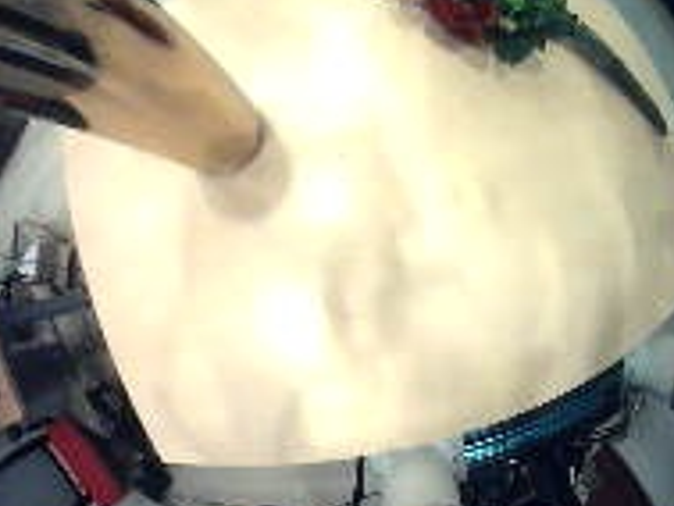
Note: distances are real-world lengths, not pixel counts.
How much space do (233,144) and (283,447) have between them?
0.394 meters

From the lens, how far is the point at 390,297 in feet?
0.986

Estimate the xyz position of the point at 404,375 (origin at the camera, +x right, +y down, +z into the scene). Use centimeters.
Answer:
(8.5, 14.2, 30.1)

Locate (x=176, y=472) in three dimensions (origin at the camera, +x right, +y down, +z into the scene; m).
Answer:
(-0.947, 1.411, 1.145)

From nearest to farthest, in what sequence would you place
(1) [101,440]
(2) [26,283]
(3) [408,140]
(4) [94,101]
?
1. (4) [94,101]
2. (3) [408,140]
3. (1) [101,440]
4. (2) [26,283]

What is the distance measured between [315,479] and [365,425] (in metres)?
1.246

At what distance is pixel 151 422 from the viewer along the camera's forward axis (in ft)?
1.066

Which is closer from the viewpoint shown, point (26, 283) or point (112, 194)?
point (112, 194)

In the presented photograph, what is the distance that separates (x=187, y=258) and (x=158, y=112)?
0.213 m

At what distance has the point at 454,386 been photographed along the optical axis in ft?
0.974

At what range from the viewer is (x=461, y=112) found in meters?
0.289

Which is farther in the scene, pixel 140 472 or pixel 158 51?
pixel 140 472

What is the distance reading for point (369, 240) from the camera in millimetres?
301

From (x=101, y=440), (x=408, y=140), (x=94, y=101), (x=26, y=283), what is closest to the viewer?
(x=94, y=101)

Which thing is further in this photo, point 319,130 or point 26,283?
point 26,283

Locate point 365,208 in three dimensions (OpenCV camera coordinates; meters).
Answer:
(0.032, -0.049, 0.300)

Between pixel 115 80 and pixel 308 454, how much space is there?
0.446m

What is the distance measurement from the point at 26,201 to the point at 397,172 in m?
2.684

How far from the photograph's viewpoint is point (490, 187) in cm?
28.9

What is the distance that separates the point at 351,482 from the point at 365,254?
141.0 centimetres

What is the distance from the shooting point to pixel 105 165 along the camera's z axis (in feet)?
1.057

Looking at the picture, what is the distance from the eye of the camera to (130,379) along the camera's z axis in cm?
32.6

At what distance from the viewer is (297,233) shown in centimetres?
30.6
